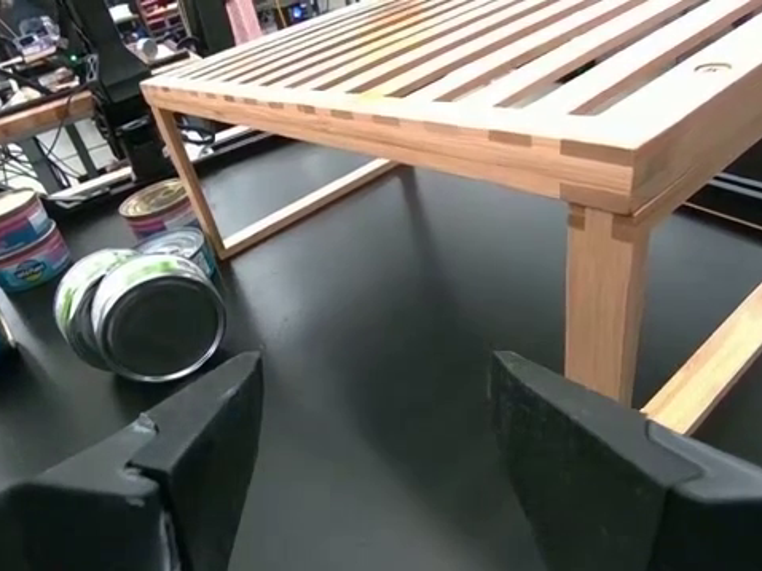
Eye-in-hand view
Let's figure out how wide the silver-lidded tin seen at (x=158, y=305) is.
8.2 centimetres.
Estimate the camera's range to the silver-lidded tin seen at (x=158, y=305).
33.6 centimetres.
